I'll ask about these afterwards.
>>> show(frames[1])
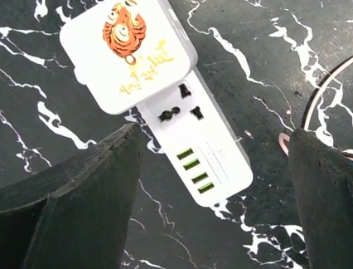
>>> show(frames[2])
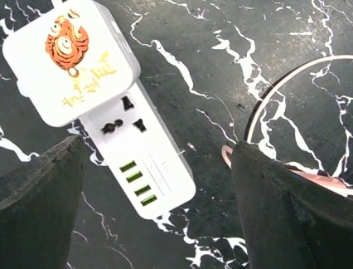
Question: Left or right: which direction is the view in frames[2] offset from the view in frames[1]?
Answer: right

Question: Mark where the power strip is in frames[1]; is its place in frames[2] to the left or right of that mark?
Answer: left

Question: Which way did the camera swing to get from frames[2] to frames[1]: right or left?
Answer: left

